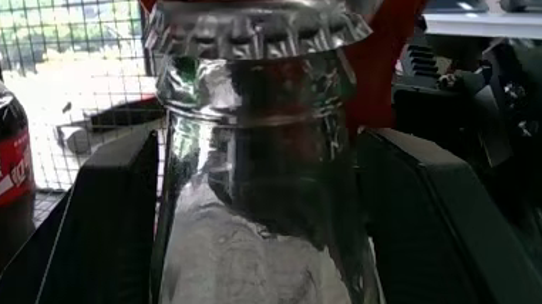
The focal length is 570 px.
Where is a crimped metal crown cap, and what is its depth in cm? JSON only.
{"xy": [299, 19], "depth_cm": 7.6}
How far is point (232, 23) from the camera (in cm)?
7.5
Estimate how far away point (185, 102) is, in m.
0.084
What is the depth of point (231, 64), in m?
0.079
